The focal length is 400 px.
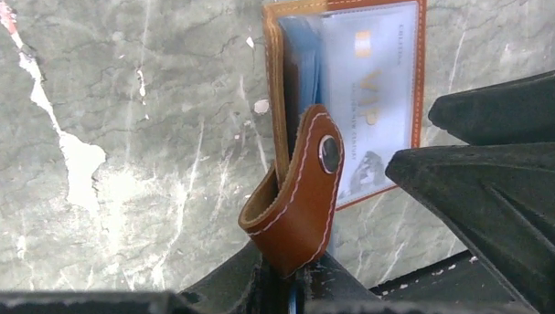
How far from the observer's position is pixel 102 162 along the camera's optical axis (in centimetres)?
17.4

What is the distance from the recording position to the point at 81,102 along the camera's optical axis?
0.164m

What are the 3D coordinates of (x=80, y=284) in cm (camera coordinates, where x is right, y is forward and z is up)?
(-9.3, 19.0, -6.1)

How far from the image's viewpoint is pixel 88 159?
0.172 meters

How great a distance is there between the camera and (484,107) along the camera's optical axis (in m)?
0.166

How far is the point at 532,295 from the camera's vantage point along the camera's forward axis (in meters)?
0.124

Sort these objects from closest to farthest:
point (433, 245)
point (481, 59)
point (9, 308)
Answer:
point (9, 308) → point (481, 59) → point (433, 245)

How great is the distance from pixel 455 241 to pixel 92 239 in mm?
219

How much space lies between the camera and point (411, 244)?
0.246 meters

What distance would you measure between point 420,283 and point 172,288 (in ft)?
0.537

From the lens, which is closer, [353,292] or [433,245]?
[353,292]

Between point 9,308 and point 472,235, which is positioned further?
point 472,235

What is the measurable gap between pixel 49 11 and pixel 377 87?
13.6cm

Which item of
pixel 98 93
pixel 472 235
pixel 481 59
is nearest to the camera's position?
pixel 472 235

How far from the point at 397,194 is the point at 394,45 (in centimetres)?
8.7

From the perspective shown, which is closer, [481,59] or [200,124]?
[200,124]

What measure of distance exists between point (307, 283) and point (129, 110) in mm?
119

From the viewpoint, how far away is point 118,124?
0.171 m

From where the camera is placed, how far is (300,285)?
84 millimetres

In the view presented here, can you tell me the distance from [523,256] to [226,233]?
0.134 metres

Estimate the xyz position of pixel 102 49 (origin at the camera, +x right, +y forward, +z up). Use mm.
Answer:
(-67, 160, 41)

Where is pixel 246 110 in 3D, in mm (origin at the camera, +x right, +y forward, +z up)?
(-14, 185, 21)

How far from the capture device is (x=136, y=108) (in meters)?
0.171
